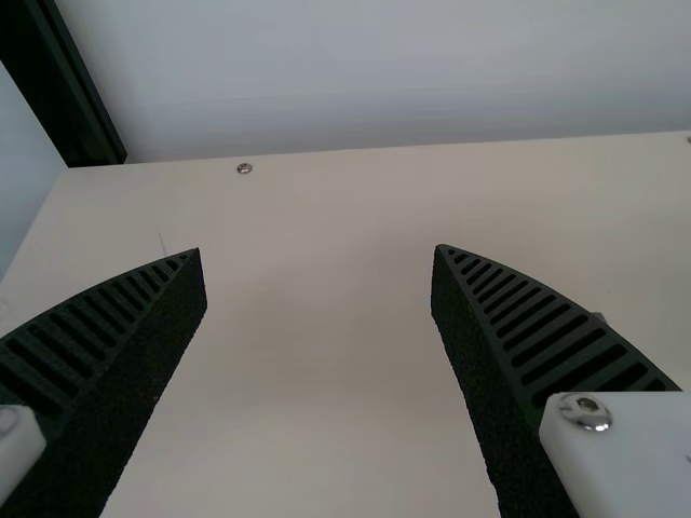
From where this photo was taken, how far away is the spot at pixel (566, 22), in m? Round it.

Roughly 0.38 meters

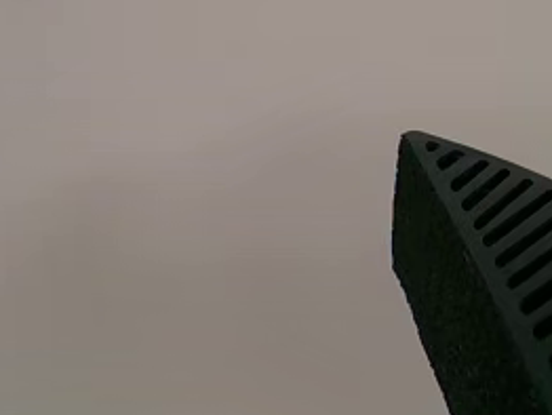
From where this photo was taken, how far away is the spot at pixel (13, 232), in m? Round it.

Roughly 0.30 meters

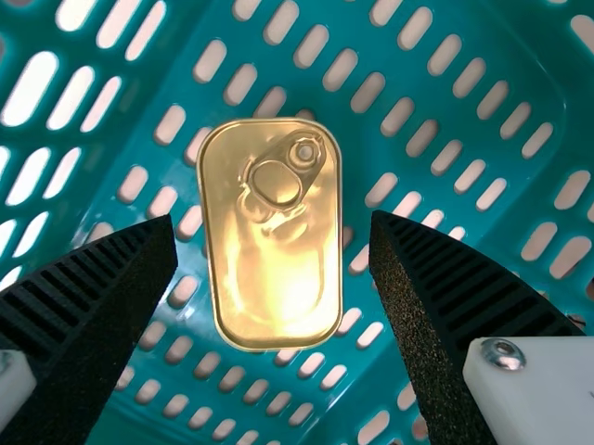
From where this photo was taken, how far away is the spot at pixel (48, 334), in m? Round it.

Roughly 0.08 meters

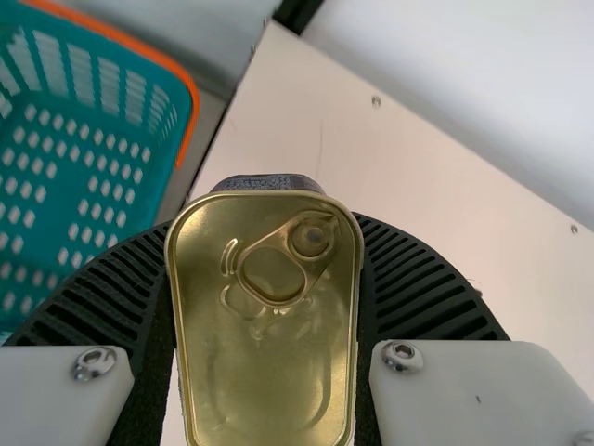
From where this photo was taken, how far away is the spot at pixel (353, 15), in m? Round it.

Roughly 0.46 meters

